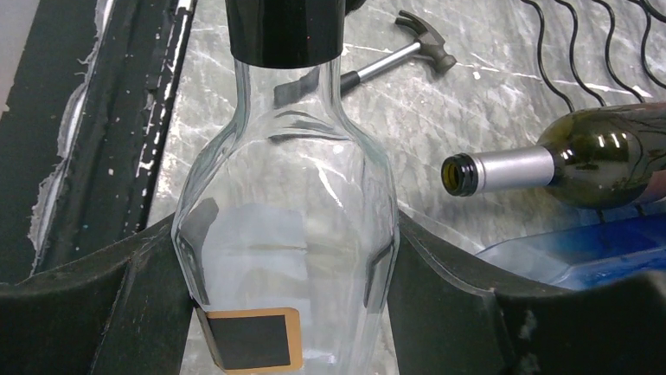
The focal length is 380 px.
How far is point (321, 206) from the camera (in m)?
0.10
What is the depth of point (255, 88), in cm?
9.3
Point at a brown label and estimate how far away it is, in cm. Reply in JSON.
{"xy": [252, 336], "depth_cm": 12.1}
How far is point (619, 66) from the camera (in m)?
0.35
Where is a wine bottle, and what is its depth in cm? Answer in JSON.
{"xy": [284, 228], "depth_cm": 9.7}
